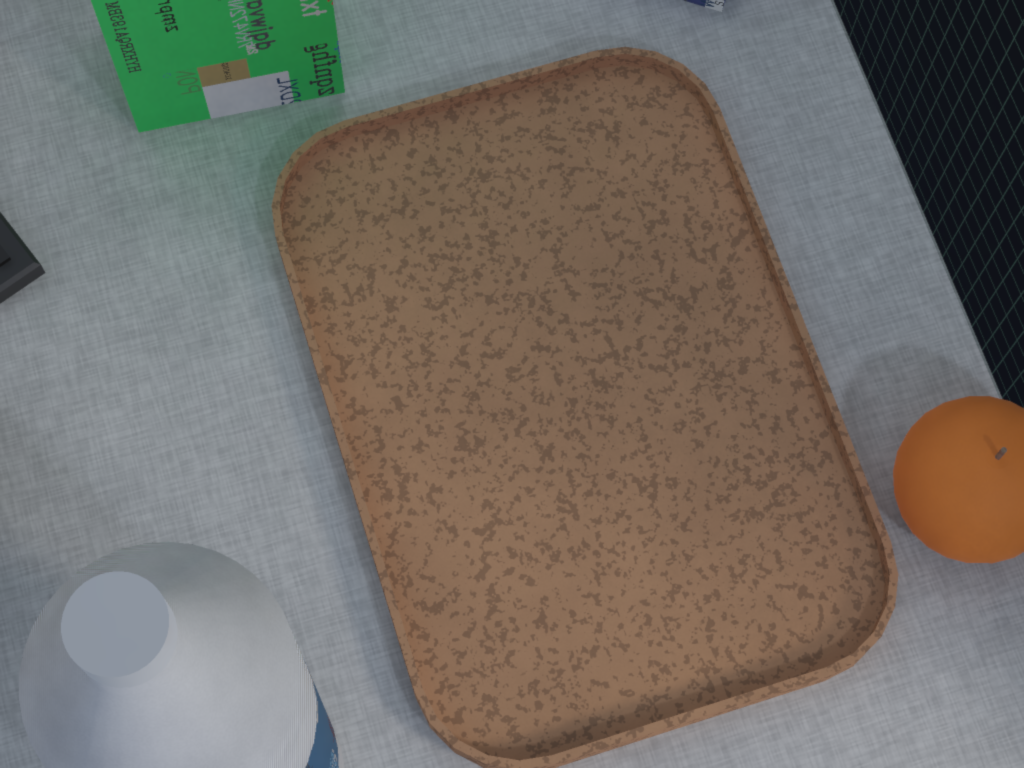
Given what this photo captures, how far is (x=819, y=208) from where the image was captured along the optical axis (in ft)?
3.052

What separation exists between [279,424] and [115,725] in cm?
32.8

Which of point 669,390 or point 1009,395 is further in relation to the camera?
point 1009,395

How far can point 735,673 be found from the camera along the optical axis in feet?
2.799

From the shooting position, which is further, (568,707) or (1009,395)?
(1009,395)

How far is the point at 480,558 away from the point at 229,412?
134 mm

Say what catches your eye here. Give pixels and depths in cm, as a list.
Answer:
- tray [579,410]: 89.2 cm

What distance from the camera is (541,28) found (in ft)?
3.148

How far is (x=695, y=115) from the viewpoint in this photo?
0.942m

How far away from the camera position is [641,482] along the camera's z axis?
88.1cm

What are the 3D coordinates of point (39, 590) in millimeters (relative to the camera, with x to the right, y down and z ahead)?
(-209, 91, 863)

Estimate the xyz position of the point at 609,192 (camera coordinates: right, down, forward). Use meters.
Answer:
(0.046, -0.091, 0.928)

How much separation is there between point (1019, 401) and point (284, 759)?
0.779 meters

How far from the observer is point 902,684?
85.6cm

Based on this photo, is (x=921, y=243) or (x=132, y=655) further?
(x=921, y=243)

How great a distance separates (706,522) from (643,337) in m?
0.092

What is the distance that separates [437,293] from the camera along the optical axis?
2.984 feet

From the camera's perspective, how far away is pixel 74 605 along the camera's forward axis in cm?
54.5
